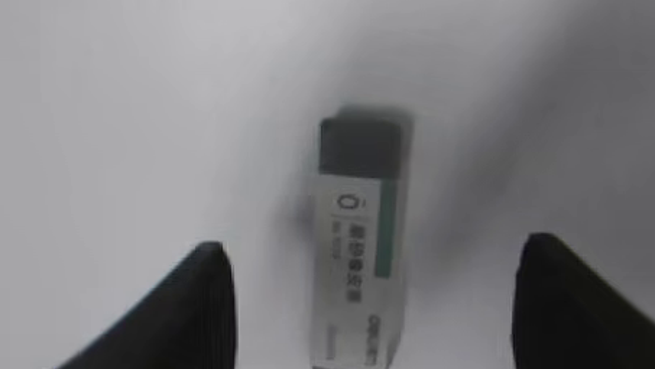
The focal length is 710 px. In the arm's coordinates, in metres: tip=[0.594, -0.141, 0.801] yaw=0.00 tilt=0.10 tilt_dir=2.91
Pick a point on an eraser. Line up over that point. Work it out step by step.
Eraser: pixel (356, 259)
Spot straight below the gripper: (382, 251)
Gap right in the image: about -0.005 m
Gap up in the image: about -0.002 m
Image right, in the arm's axes = (cos(yaw), sin(yaw)) = (cos(0.00), sin(0.00)) = (1.000, 0.000)
Image up, in the arm's axes = (-sin(yaw), cos(yaw)) = (0.000, 1.000)
Move = gap right * image right + gap up * image up = -0.005 * (1.000, 0.000) + (-0.002) * (0.000, 1.000) = (-0.005, -0.002) m
Target = tip + move = (0.594, -0.141) + (-0.005, -0.002) = (0.589, -0.143) m
Length of the move = sqrt((-0.005)^2 + (-0.002)^2) = 0.005 m
Lined up to begin with (within 0.02 m)? 0.005 < 0.02, so yes
